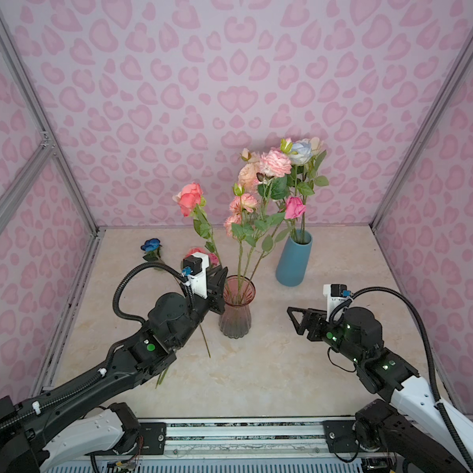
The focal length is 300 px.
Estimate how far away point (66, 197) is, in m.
1.084
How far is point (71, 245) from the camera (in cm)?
112.7
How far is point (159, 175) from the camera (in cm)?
108.4
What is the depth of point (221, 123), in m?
0.946
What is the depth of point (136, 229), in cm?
123.9
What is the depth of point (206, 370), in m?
0.862
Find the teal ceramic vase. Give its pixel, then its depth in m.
(291, 272), 1.039 m
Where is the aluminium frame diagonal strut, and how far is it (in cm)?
(14, 192), 77.2 cm
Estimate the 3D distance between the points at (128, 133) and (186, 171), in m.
0.232
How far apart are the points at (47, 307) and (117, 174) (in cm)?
51.1
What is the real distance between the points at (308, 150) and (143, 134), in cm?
53.8
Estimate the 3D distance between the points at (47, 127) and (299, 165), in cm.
77.0
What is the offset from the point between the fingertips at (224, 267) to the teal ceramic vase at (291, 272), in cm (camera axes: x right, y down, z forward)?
24.1, 3.4, 34.3
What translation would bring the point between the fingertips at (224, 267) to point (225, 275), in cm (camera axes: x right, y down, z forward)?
0.3, 1.7, -1.2
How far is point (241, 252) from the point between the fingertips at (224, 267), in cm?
9.5
